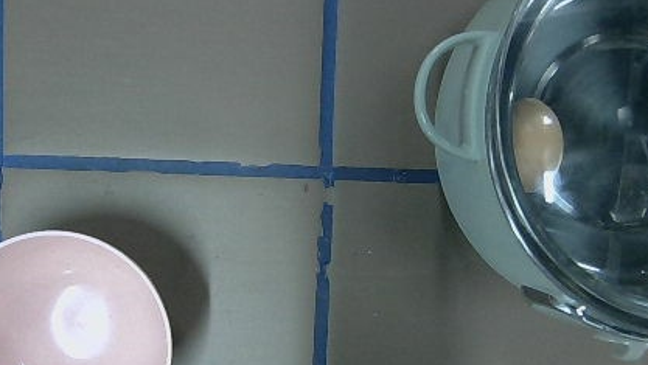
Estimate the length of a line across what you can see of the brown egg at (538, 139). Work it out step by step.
True span ≈ 5.5 cm
Edges: (538, 100), (538, 188)
Span in pixels = 188 − 100 = 88 px
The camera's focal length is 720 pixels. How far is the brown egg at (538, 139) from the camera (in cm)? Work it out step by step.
Depth = focal length × true span ÷ span in pixels = 720 × 5.5 ÷ 88 = 45.0 cm
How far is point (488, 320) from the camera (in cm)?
52.6
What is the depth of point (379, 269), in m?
0.524
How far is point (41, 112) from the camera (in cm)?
51.7
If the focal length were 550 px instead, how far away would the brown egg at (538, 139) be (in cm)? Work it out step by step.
Depth = focal length × true span ÷ span in pixels = 550 × 5.5 ÷ 88 = 34.4 cm
